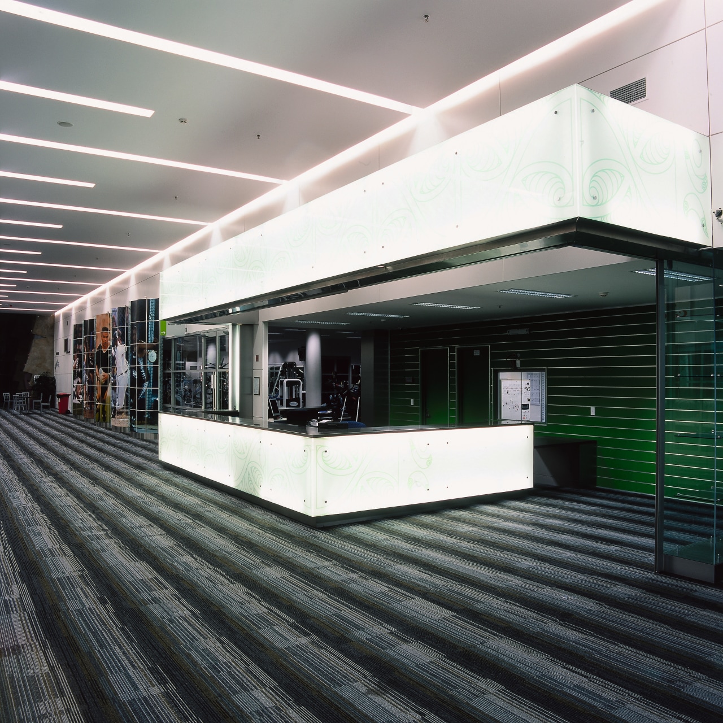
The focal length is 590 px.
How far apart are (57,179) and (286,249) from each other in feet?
14.1

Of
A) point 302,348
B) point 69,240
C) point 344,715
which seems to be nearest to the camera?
point 344,715

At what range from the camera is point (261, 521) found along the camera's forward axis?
6.04m

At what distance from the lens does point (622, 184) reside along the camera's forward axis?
3463mm

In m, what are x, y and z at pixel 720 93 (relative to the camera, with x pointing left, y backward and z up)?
(-2.49, -4.09, 1.86)

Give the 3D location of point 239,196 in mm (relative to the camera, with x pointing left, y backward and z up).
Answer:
(1910, -9219, 2571)

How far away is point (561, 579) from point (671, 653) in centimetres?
117

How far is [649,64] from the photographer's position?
4.49 meters

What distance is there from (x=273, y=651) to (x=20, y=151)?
6844 millimetres

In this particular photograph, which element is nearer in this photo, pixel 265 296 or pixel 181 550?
pixel 181 550

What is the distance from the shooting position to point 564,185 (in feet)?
10.6

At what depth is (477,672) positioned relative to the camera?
295 centimetres

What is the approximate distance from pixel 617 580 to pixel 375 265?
3.00 m

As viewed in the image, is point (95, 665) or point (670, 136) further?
point (670, 136)

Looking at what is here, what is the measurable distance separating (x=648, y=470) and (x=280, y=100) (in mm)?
6332

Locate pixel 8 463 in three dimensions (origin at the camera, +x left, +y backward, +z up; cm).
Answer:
(584, -978, -169)

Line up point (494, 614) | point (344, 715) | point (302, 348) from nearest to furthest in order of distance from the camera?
point (344, 715), point (494, 614), point (302, 348)

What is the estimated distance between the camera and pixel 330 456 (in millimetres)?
5793

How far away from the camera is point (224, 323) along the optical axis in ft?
35.3

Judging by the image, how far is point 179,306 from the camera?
29.9 ft

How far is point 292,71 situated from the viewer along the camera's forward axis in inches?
210

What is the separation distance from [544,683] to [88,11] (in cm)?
531

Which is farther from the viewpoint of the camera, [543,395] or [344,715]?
[543,395]
